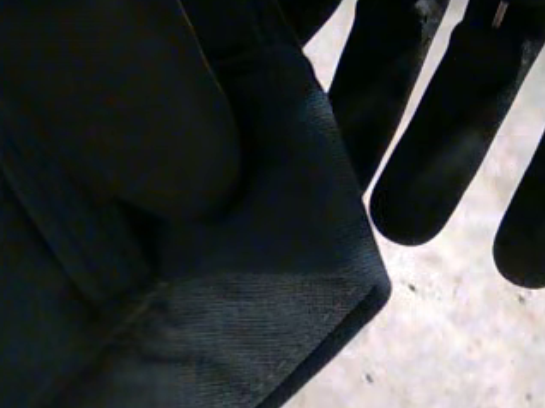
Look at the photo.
[INFO] pixel column 415, row 355 distance from viewpoint: 0.631 m.
[INFO] depth to pixel column 539, row 307: 0.709 m.
[INFO] distance from camera to pixel column 491, row 381: 0.633 m.
[INFO] z offset pixel column 542, row 309 from pixel column 425, row 390: 0.098 m.
[INFO] Euclidean pixel column 491, row 381–pixel column 542, row 309: 0.125 m.
[INFO] distance from camera to pixel column 455, row 400: 0.611 m.
